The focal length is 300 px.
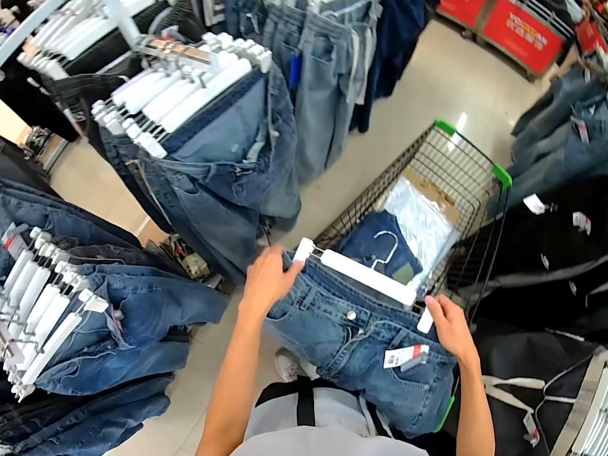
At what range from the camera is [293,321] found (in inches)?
22.09

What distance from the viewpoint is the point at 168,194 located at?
25.90 inches

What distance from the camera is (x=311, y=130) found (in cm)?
110.7

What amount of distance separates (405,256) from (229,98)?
79.2cm

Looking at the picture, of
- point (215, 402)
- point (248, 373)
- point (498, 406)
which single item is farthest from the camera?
point (498, 406)

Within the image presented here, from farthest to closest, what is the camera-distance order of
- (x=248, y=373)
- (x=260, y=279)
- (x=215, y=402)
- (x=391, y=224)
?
(x=391, y=224) → (x=260, y=279) → (x=248, y=373) → (x=215, y=402)

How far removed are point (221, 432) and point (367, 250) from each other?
82.8 centimetres

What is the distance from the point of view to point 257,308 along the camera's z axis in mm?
472

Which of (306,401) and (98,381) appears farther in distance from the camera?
(98,381)

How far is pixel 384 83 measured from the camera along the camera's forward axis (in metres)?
1.630

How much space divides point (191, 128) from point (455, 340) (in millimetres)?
615

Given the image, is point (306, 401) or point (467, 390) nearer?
point (467, 390)

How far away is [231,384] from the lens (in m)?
0.404

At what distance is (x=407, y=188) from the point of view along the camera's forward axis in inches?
45.74

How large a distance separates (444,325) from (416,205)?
75.6 centimetres

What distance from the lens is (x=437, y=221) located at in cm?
114.4

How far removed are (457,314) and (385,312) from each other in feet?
0.474

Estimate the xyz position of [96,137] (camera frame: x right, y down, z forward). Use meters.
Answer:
(-0.455, -0.220, 0.538)

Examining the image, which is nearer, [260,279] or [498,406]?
[260,279]

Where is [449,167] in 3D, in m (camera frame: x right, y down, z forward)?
(0.581, -0.252, 1.095)

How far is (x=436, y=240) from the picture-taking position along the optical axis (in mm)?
1133

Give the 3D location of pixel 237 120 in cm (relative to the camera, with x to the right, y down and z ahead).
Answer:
(-13.6, -23.2, 60.4)

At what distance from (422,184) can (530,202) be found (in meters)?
0.472
